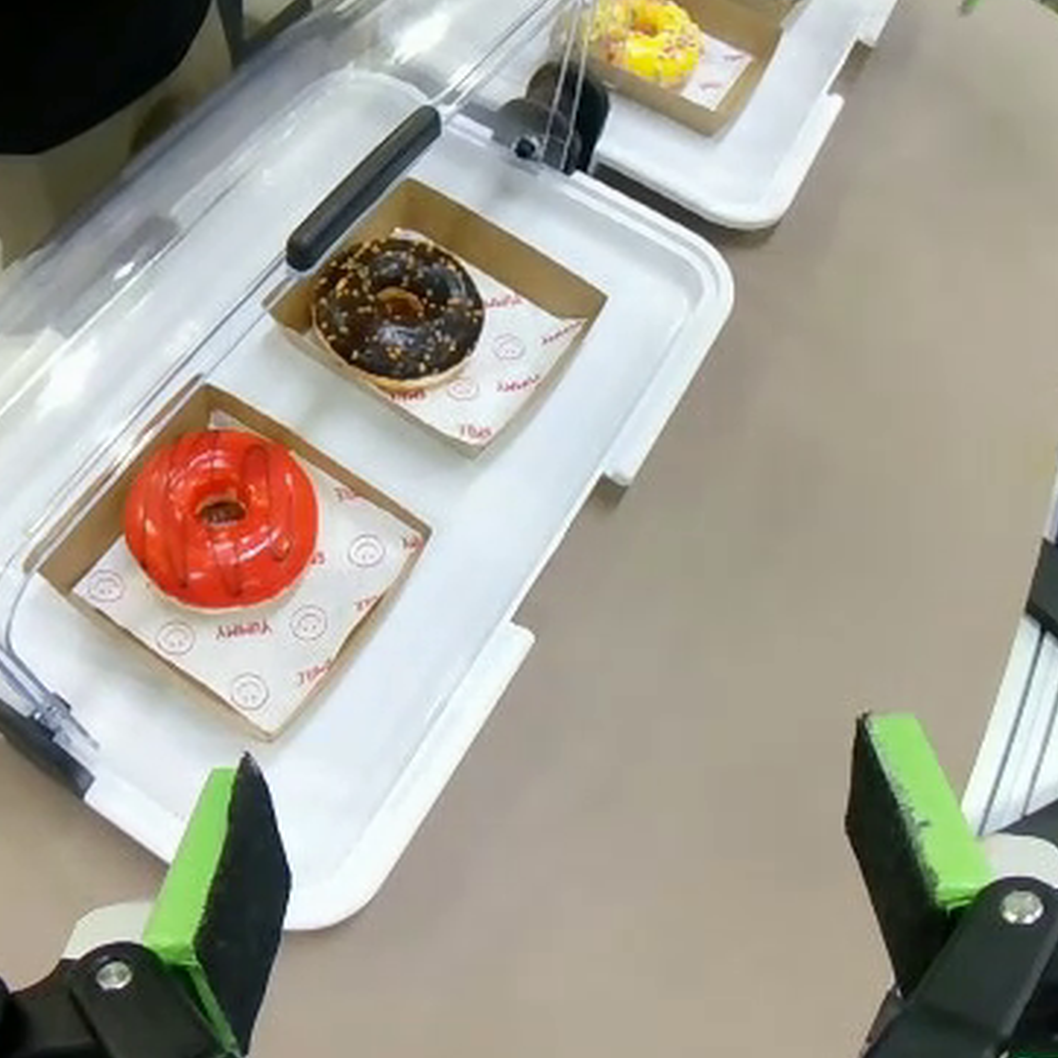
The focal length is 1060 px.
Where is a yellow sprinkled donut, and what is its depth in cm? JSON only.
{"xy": [641, 30], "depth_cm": 72.2}
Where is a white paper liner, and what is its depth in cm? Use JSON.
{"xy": [258, 659], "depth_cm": 48.4}
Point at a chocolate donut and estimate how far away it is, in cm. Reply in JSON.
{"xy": [396, 305], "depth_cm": 56.8}
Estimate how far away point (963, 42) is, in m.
0.841
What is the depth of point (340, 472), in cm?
52.0
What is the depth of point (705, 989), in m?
0.443
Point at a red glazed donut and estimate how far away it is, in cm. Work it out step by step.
Location: (220, 504)
Opposite edges: (124, 520), (317, 520)
Size in the image = 317 - 124 = 193 px
Physical size ≈ 9.1 cm
Depth = focal length · physical size / size in the image = 1060 · 9.1 / 193 = 50.0 cm
